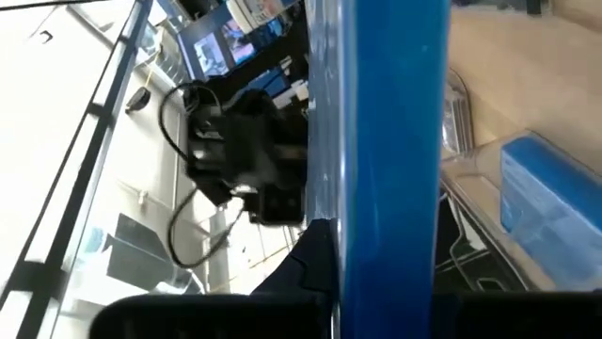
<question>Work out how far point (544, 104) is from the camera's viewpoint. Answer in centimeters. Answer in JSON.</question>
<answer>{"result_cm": 27.5}</answer>
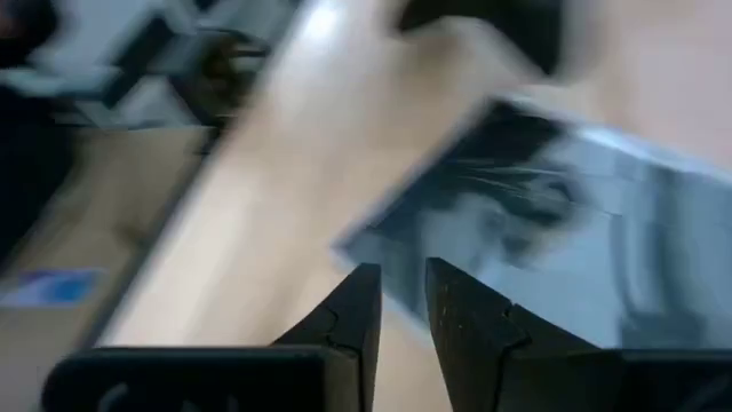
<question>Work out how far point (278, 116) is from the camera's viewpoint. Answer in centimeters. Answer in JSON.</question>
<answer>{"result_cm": 25.4}</answer>
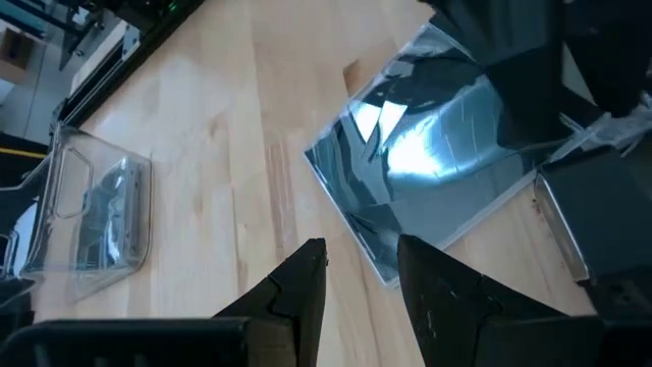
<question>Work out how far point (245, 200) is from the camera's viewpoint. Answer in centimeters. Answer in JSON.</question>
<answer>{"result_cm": 29.5}</answer>
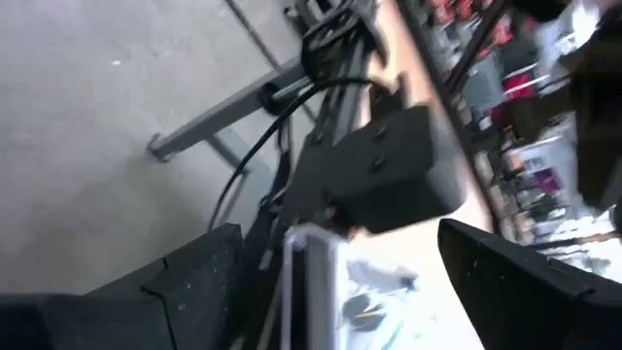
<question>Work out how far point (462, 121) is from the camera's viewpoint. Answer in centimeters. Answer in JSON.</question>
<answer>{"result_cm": 59.5}</answer>
